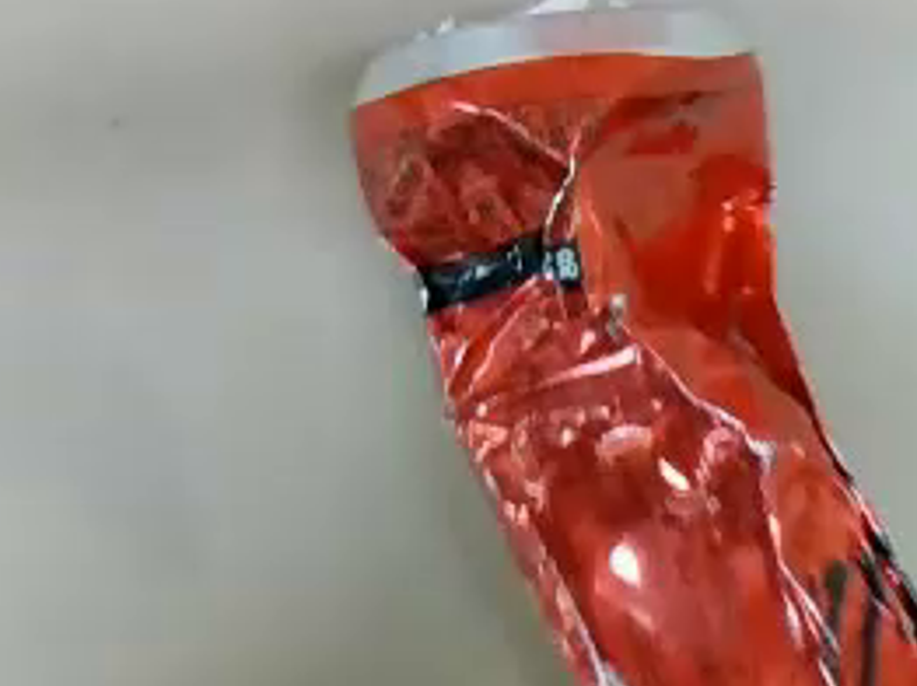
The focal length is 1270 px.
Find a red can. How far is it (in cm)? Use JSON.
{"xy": [645, 547], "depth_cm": 15.5}
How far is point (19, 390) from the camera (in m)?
0.183
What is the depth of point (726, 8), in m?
0.180
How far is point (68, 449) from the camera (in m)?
0.185
